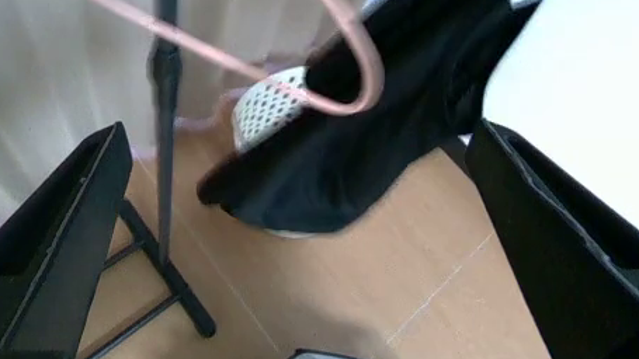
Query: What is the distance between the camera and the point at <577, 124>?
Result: 121.0 centimetres
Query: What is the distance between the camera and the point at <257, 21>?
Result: 98.8 centimetres
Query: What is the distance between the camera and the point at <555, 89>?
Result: 119.5 centimetres
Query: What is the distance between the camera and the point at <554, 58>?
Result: 115.5 centimetres
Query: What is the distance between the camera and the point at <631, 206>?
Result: 124.2 centimetres
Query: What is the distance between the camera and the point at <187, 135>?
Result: 132.9 centimetres
